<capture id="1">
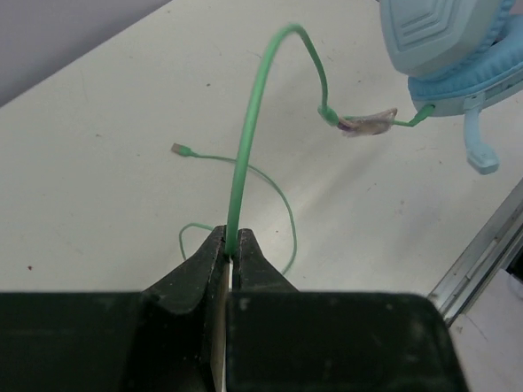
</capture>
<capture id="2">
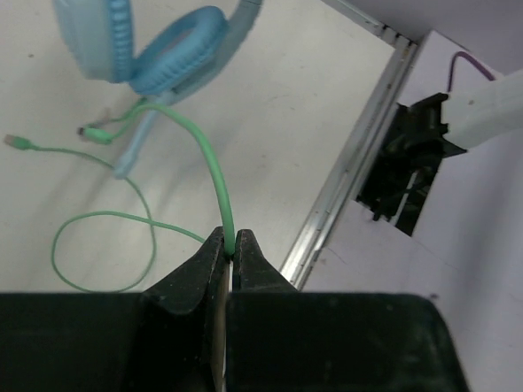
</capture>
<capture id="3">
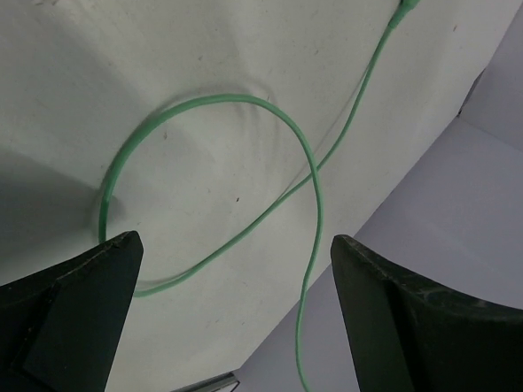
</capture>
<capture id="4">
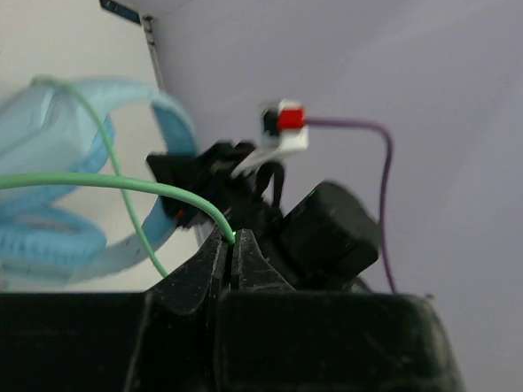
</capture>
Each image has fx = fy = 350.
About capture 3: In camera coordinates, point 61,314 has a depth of 0.084 m.
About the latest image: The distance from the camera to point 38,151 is 0.208 m.
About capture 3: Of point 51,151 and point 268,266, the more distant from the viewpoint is point 268,266.
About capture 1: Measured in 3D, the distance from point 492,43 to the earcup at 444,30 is 0.040 m.
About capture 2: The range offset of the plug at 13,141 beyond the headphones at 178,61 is 0.149 m.
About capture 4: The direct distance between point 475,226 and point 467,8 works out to 0.355 m.
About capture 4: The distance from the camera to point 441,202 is 0.616 m.
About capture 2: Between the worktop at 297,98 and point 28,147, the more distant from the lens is the worktop at 297,98.
